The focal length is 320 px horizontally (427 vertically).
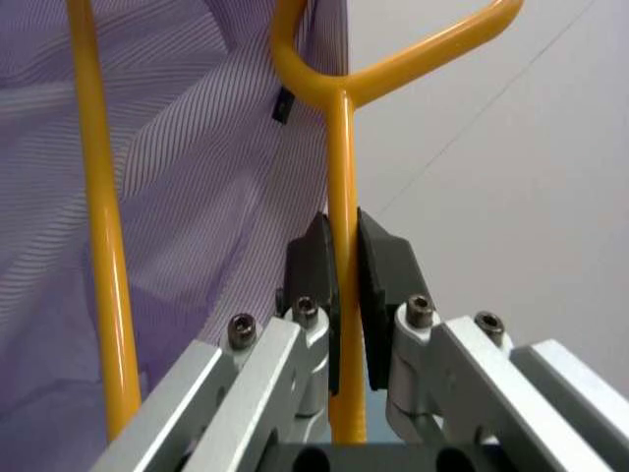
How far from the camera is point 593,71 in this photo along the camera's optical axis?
596mm

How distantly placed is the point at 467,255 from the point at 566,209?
7.09 inches

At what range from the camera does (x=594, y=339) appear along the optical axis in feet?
1.71

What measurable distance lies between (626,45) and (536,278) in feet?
1.23

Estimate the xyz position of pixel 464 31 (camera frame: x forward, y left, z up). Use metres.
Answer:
(0.136, -0.066, 0.066)

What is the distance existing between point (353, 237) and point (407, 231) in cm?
54.5

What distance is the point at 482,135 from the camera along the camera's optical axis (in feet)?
2.06

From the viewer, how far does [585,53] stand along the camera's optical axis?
0.60m

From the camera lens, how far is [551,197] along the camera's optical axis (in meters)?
0.58

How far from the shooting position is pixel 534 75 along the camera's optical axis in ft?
2.04

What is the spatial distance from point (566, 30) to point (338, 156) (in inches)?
29.75

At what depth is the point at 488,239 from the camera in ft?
1.95

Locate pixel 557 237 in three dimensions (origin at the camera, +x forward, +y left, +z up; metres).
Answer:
(0.563, -0.442, -0.001)

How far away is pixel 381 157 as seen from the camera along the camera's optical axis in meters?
0.68

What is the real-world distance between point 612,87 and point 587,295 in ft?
0.98

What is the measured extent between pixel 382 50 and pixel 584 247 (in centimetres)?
48.4

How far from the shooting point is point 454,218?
0.61 metres

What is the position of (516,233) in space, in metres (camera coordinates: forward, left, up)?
(0.582, -0.379, 0.004)
